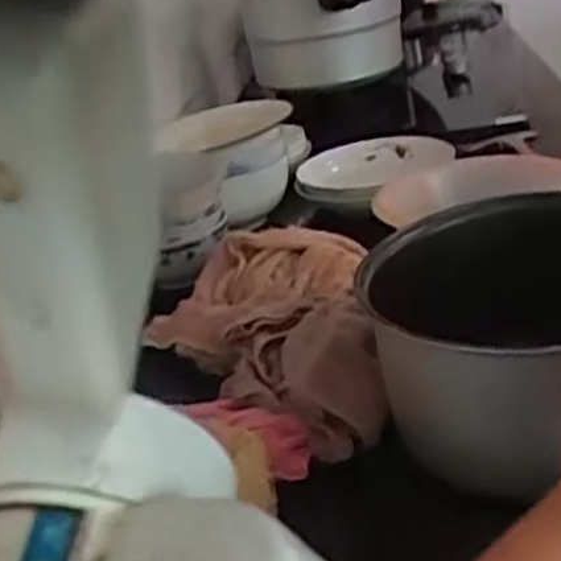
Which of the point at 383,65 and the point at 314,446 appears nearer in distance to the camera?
the point at 314,446

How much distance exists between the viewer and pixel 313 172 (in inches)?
37.82

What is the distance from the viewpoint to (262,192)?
35.26 inches

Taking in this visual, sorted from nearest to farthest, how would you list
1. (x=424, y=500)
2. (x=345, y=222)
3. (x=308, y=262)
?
1. (x=424, y=500)
2. (x=308, y=262)
3. (x=345, y=222)

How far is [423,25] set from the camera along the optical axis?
188.8cm

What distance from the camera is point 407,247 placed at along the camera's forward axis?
0.54 meters

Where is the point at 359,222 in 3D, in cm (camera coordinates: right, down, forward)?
(8.9, -6.5, 95.6)

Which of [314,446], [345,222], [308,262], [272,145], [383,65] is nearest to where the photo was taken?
[314,446]

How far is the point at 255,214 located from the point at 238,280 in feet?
0.69

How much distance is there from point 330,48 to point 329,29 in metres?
0.02

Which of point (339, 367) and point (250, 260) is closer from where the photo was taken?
point (339, 367)

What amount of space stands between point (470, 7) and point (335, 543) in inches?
73.34

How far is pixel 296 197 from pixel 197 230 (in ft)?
0.62

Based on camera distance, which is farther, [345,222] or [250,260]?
[345,222]

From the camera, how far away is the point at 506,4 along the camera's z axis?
7.472ft

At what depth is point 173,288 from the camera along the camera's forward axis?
2.624 feet

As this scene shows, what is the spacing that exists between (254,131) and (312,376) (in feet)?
1.24

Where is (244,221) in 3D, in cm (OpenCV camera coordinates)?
(-3.7, -6.2, 90.0)

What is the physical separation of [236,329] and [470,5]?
1.82m

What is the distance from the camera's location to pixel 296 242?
2.358 ft

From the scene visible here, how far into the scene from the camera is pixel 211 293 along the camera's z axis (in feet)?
2.29

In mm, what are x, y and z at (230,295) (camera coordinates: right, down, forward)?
(-41, 12, 699)

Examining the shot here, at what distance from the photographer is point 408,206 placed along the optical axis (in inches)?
29.57
